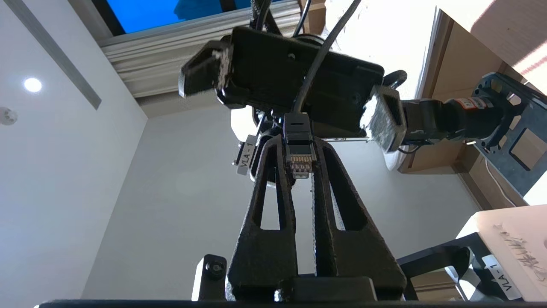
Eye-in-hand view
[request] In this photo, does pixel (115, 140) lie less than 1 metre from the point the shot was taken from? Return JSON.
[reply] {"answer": false}
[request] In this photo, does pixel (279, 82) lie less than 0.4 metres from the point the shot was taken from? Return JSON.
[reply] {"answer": true}
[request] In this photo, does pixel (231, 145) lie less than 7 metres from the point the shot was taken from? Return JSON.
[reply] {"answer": true}
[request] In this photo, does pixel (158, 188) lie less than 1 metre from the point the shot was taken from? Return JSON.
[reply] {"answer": false}
